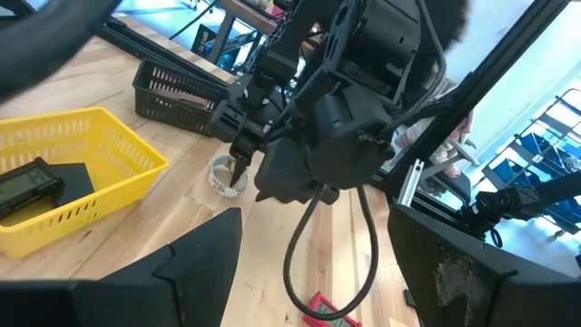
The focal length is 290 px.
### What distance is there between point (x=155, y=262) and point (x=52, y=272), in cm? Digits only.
25.2

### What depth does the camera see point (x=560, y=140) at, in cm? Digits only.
341.4

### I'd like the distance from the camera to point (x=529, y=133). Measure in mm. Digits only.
3541

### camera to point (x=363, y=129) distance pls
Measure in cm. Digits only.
23.0

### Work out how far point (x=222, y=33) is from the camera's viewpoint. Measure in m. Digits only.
1.863

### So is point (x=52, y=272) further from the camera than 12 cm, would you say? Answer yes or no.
Yes

